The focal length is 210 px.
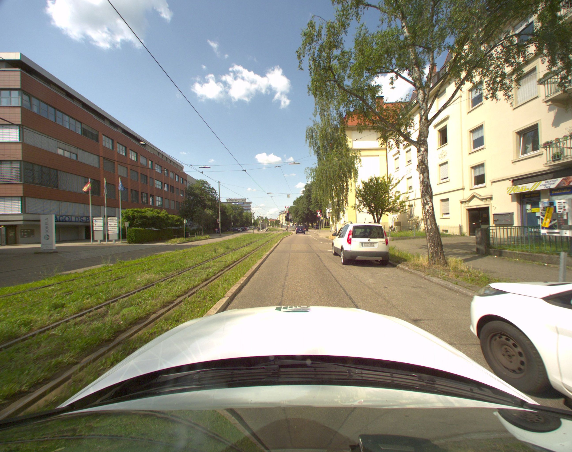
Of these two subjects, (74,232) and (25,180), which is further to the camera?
(74,232)

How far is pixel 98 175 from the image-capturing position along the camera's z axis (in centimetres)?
3646

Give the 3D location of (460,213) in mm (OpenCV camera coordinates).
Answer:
(14042, -902, 17631)

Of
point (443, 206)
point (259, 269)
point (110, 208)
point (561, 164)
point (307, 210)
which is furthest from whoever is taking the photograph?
point (307, 210)

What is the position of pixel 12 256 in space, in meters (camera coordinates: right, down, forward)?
(-18.28, 2.07, 14.08)

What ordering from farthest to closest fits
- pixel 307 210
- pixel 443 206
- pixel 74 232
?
pixel 307 210
pixel 74 232
pixel 443 206

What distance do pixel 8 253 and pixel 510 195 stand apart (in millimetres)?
34731

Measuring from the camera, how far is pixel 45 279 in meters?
6.74

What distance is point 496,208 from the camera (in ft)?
47.5

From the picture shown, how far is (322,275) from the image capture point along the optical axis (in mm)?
6494

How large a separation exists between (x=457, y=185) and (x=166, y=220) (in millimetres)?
31323

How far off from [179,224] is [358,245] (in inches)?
1182

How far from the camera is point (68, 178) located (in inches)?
1234

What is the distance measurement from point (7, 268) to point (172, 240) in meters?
14.5

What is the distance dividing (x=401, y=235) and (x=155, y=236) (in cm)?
2735

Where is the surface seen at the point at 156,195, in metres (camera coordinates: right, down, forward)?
(-34.46, -7.44, 55.39)

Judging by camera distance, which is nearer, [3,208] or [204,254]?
[204,254]

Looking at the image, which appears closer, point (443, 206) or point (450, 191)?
point (450, 191)

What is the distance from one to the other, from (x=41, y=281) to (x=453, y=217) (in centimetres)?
2487

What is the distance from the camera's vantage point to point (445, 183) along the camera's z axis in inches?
756

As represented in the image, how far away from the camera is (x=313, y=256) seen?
10369mm

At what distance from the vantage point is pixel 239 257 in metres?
10.4

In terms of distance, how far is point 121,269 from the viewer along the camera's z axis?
827cm
